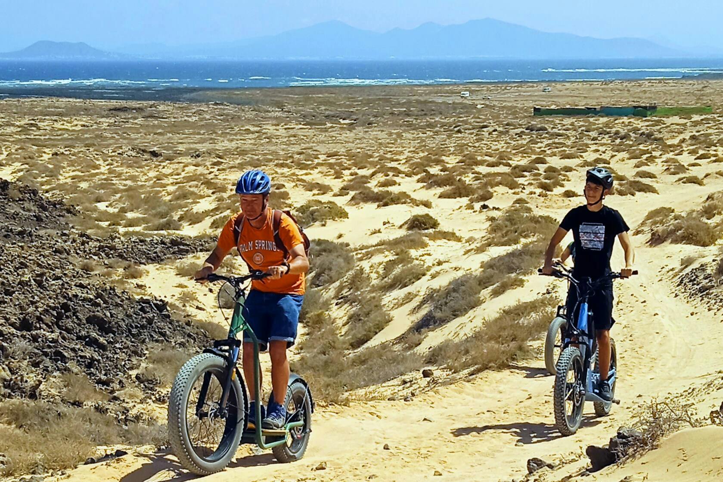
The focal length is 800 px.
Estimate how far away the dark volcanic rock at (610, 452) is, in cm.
471.5
